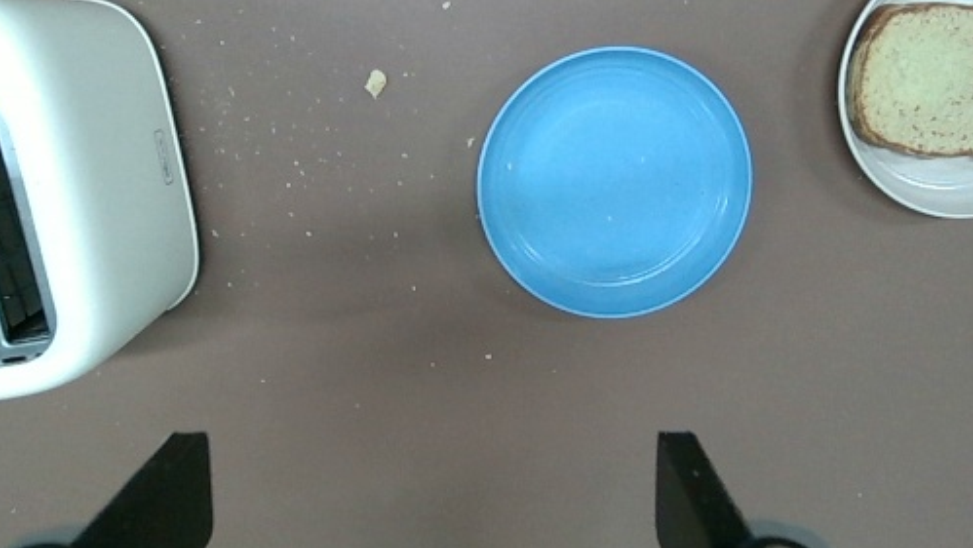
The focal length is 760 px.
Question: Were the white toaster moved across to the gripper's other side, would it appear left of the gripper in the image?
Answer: no

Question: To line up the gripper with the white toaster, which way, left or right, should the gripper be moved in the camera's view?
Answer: left

